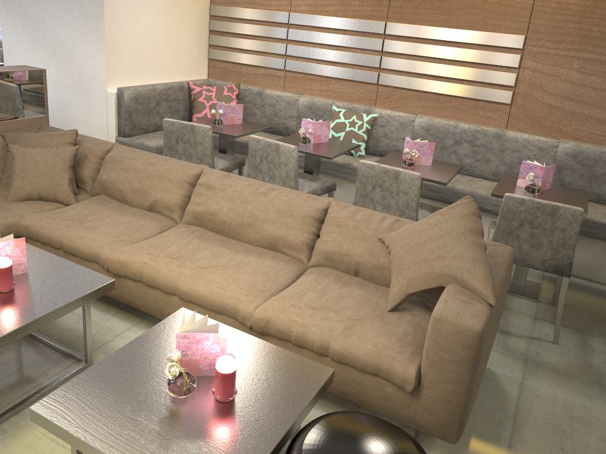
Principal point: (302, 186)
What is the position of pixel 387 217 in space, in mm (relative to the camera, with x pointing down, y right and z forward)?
(157, 417, 2571)

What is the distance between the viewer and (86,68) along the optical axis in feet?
13.7

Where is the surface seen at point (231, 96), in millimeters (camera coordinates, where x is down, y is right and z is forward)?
(-811, -653, 4750)

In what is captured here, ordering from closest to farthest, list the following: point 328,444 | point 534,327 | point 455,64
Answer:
point 328,444, point 534,327, point 455,64

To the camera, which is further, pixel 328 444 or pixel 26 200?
pixel 26 200

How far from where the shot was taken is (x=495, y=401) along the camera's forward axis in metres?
2.30

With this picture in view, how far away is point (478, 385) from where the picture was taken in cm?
193

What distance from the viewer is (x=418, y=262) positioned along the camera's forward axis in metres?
2.10

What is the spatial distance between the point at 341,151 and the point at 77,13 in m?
2.35

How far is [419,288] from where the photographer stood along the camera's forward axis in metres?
2.09

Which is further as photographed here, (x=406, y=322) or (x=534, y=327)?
(x=534, y=327)

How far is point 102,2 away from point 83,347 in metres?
2.67

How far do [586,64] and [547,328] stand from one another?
1.92 m

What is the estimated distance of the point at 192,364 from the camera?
1656 millimetres

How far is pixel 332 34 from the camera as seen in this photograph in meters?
4.48

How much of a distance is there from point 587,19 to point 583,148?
2.93 ft

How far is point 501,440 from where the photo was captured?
6.84 ft

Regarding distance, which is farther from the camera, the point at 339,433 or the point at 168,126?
the point at 168,126

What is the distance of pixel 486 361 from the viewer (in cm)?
203

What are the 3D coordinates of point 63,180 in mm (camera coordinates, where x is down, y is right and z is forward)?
(-34, -1368, 2989)

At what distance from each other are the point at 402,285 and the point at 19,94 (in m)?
2.86

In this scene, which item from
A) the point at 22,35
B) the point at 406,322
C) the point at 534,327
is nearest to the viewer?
the point at 406,322

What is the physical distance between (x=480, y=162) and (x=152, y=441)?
3.25 metres
